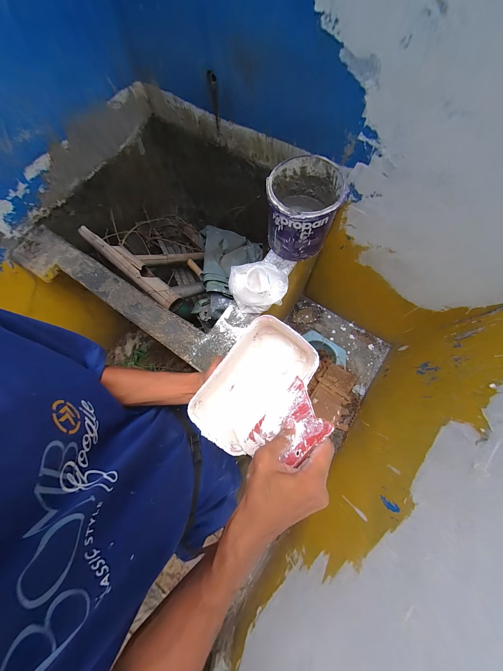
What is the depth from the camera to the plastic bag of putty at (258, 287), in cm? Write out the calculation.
Edges: (228, 287), (288, 287)
Real span parallel to the image plane ≈ 16.6 cm
Apparent span = 288 − 228 = 60 px
Focal length ≈ 220 px
Distance = focal length × real span ÷ apparent span = 220 × 16.6 ÷ 60 = 60.9 cm
